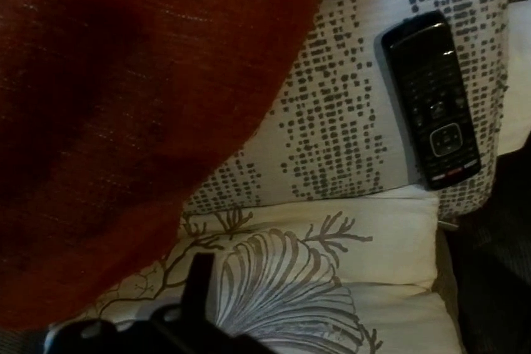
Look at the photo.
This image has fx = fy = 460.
For my lab report, what is the width of the black remote, in centimeters? No need to be exact. Tell me briefly.
Somewhere near 5 centimetres.
Okay, and how long is the black remote, in centimeters? No need to be exact. Tell me briefly.
About 15 centimetres, I think.
What distance is the black remote from the camera at, in centimeters? No need to be exact. Tell me briefly.
Roughly 37 centimetres from the viewpoint.
Depth to the red blanket, please. Report lengths in centimeters. No need to be exact. Tell me briefly.
I'd say 33 centimetres.
